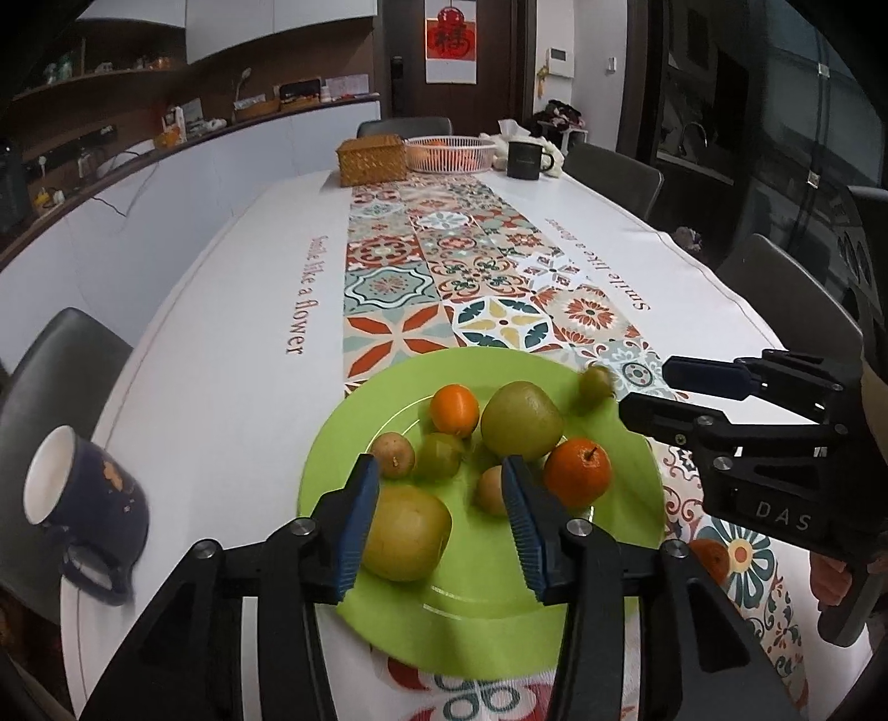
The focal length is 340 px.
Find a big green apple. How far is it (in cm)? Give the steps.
Location: (520, 419)
Edge pixels: (492, 396), (548, 452)
Apparent size = sqrt((548 - 492)^2 + (452 - 396)^2) = 79 px
Physical size ≈ 4.6 cm
Depth = focal length * physical size / apparent size = 340 * 4.6 / 79 = 19.8 cm
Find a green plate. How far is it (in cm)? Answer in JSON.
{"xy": [389, 622], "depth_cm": 13.3}
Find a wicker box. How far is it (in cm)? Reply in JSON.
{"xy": [372, 158], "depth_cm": 64.9}
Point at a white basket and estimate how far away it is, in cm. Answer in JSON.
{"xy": [450, 153], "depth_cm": 69.0}
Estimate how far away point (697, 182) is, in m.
1.498
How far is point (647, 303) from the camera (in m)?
0.351
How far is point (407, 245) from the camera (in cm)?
43.5
